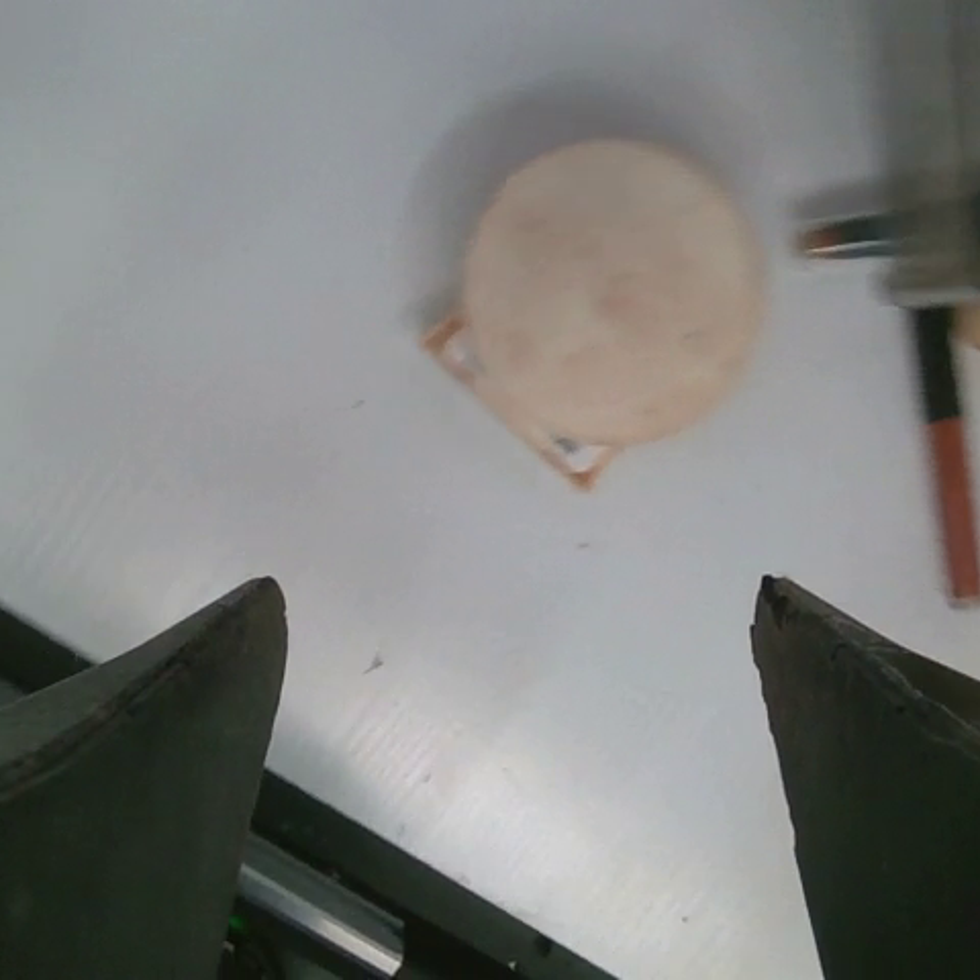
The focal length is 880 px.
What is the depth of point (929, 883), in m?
0.085
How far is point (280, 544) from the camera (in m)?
0.282
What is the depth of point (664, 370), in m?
0.263
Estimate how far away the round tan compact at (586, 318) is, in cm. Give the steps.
Physical size ≈ 9.3 cm
Opposite edges: (498, 411), (717, 182)
Size in pixels = √((717 − 498)² + (411 − 182)²) = 317 px
Distance = focal length × physical size ÷ size in pixels = 880 × 9.3 ÷ 317 = 25.8 cm
